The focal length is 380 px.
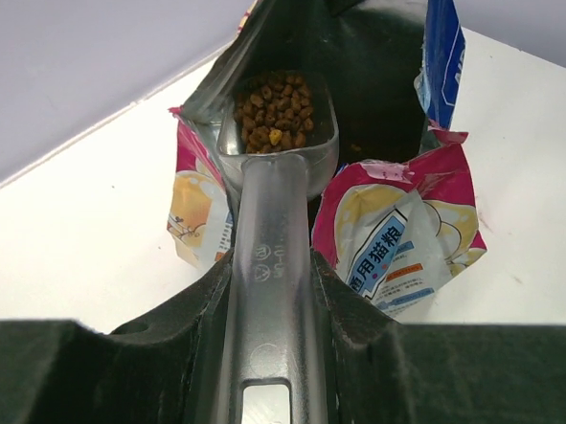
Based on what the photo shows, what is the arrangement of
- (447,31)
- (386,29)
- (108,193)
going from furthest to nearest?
(108,193) > (386,29) > (447,31)

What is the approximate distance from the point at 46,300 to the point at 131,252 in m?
0.12

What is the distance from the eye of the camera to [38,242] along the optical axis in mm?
522

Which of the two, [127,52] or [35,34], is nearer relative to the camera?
[35,34]

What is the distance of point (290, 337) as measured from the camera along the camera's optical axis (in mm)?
105

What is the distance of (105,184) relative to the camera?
56.8 centimetres

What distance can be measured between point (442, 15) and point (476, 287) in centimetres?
32.9

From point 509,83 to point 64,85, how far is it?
702 mm

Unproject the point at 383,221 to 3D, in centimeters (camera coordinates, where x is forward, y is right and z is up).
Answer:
(22.3, 6.0, -0.6)

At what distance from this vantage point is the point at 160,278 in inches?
18.48

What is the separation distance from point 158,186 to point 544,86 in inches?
24.38

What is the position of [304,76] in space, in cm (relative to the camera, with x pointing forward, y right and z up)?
(20.6, 1.2, 7.5)

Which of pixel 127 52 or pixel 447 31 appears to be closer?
pixel 447 31

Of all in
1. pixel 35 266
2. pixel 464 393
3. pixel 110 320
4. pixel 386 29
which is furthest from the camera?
pixel 35 266

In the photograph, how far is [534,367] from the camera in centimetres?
3.1

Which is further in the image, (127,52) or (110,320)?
(127,52)

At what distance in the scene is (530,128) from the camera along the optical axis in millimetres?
534

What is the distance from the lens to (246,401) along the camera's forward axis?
93mm

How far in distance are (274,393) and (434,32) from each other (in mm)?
175

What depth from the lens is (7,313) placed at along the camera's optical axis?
1.536 feet

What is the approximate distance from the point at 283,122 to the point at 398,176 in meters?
0.07

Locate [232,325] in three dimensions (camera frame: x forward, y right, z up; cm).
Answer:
(10.9, -1.5, -3.3)

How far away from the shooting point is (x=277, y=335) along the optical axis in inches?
4.13
